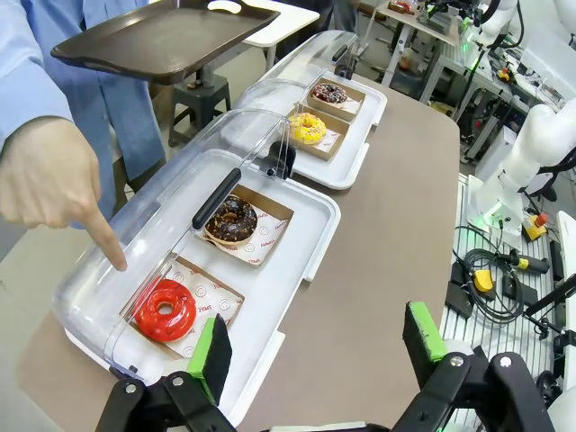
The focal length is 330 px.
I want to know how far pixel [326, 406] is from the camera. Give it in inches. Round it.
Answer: 17in
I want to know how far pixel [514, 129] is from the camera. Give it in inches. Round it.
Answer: 80in
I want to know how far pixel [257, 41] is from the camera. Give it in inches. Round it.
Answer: 42in
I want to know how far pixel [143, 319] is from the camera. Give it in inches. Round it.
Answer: 16in
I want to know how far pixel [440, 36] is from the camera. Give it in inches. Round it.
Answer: 65in
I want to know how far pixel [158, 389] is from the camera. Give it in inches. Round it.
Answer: 4in
